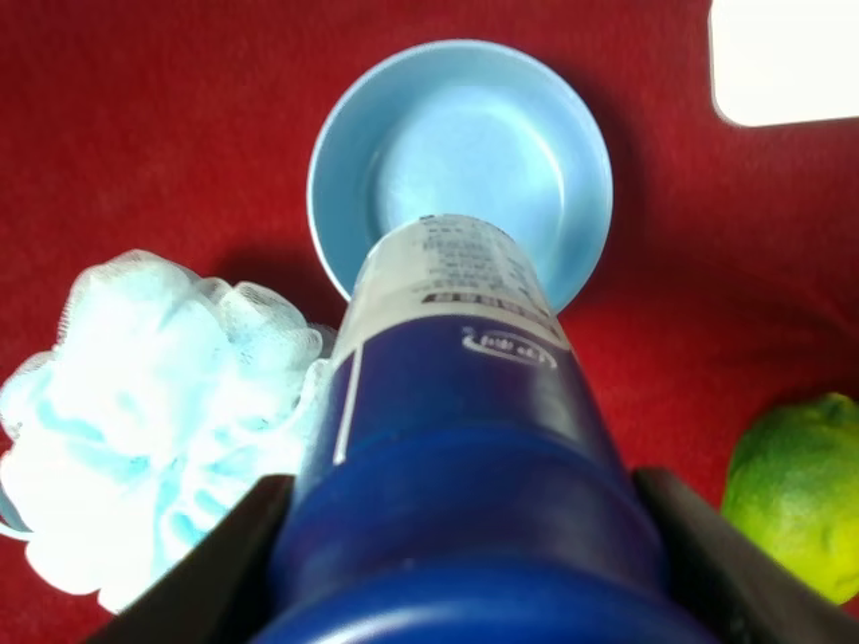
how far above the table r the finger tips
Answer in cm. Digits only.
23.6
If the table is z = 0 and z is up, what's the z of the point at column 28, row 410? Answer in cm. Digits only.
8.6
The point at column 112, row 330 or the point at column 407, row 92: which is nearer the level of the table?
point at column 407, row 92
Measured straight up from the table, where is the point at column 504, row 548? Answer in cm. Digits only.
28.5
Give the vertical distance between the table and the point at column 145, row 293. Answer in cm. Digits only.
8.6
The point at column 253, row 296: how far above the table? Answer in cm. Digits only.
6.9
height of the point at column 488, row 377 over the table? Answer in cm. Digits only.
25.5
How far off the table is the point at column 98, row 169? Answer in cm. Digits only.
0.0
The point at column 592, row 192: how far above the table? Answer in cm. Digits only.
3.8
